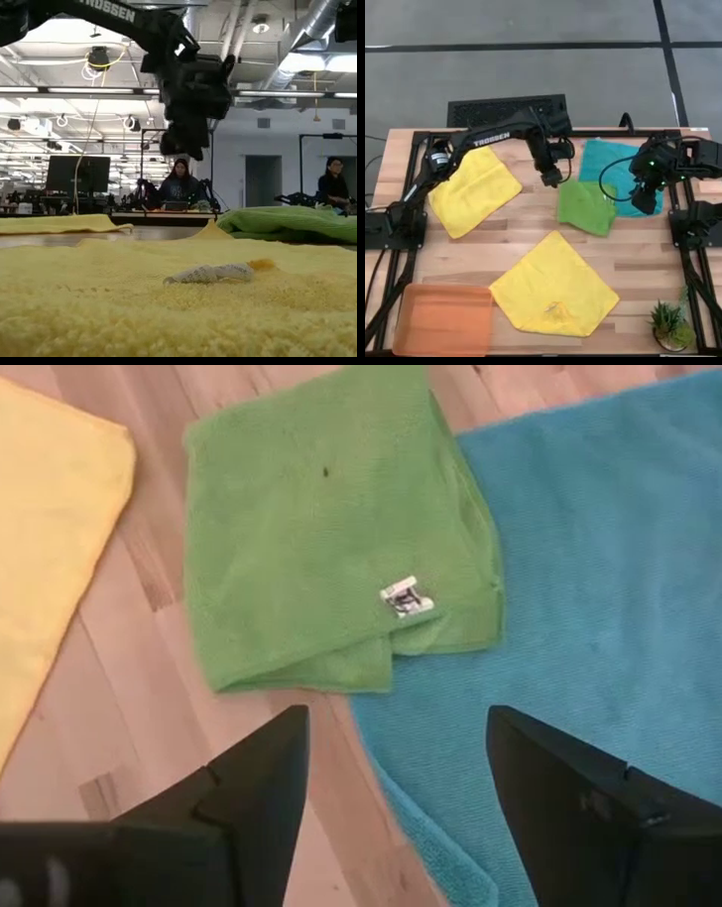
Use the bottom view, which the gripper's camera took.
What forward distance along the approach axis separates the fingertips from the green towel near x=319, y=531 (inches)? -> 7.4in
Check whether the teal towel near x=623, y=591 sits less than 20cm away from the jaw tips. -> nope
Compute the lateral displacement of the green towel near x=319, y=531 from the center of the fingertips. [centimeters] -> 3.0cm to the left
